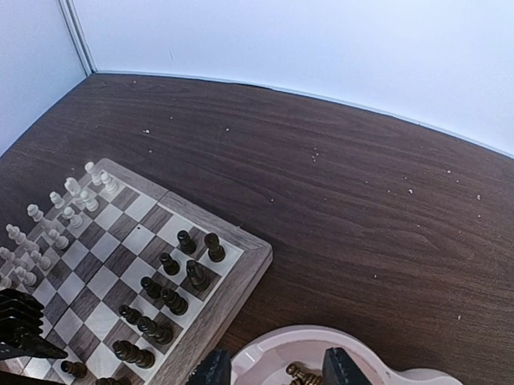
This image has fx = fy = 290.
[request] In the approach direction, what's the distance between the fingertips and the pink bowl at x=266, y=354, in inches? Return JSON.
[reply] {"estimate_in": 3.2}
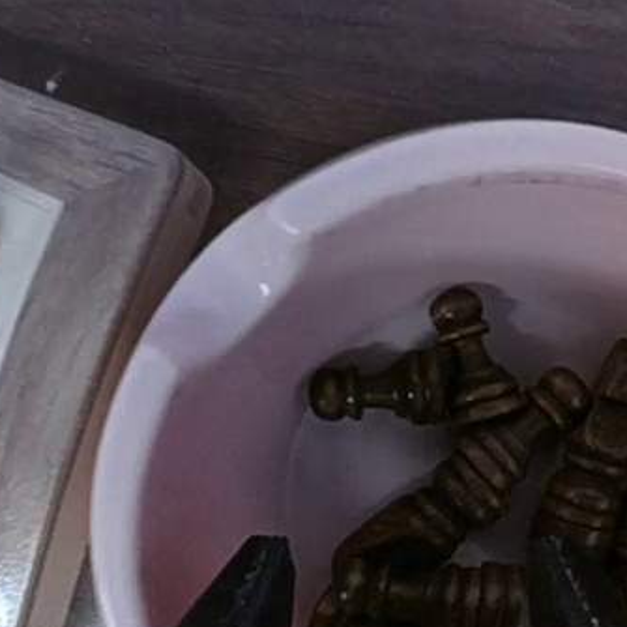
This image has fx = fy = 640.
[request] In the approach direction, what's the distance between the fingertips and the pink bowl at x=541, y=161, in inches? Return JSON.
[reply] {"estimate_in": 1.1}
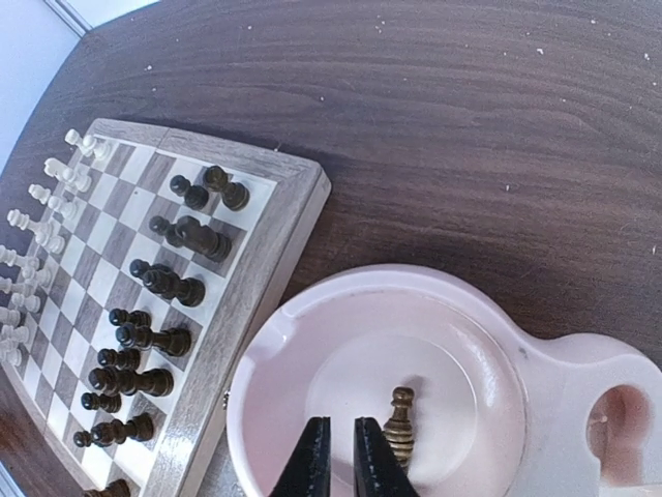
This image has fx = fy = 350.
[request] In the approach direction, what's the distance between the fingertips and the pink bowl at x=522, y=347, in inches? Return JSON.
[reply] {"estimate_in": 1.3}
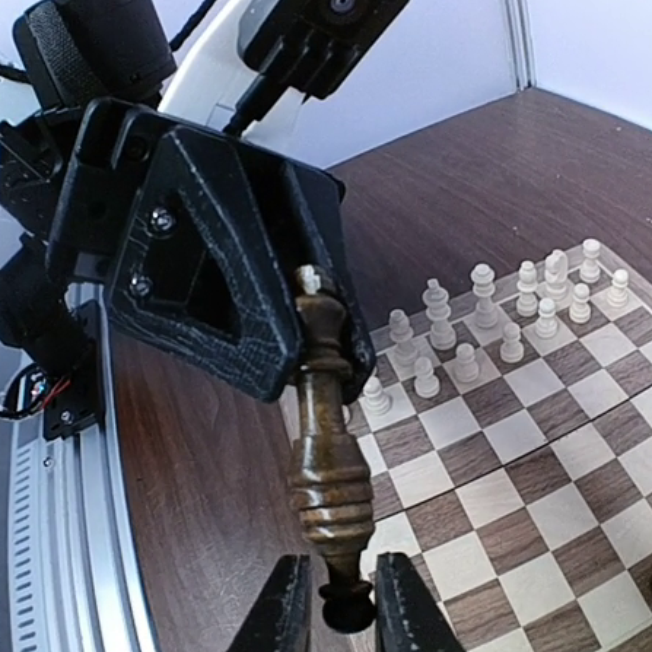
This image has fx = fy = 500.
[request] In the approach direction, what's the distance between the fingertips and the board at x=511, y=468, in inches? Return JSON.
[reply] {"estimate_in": 5.5}
